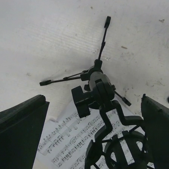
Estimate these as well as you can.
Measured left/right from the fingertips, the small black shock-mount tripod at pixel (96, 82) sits 0.3 centimetres to the right.
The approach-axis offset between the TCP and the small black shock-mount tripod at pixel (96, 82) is 0.7 centimetres.
